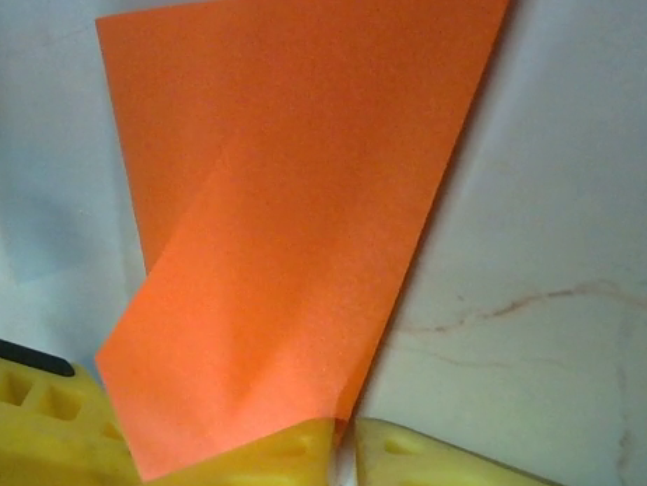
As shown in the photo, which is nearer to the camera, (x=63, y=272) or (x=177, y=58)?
(x=177, y=58)

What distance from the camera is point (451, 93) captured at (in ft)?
0.202

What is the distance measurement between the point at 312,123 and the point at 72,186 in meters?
0.098

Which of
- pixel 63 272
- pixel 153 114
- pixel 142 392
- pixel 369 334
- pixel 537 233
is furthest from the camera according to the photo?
pixel 63 272

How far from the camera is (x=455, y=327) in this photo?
7.2cm

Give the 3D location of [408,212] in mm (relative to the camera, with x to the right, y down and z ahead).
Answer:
(11, -4, 70)

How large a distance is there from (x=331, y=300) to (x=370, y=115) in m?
0.029

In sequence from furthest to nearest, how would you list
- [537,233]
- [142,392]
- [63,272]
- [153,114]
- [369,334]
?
[63,272] > [142,392] > [153,114] > [369,334] > [537,233]

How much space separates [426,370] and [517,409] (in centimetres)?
1.4

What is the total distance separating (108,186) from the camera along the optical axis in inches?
5.22

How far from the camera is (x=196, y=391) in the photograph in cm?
11.4

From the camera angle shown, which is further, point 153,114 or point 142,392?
point 142,392

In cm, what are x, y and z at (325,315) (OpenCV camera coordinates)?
(0.0, 1.1, 8.5)

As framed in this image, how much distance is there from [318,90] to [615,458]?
2.29 inches

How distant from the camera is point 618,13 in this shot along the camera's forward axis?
1.93 inches

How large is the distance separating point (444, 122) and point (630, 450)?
43mm

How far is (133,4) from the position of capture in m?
0.103

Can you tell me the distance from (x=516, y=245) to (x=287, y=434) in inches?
1.75

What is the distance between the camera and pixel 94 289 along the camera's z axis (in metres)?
0.159

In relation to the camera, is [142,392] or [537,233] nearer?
[537,233]

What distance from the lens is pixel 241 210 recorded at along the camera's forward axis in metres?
0.090

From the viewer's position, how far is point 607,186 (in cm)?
5.4

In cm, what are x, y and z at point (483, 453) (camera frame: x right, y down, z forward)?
(2.2, 2.9, 7.5)
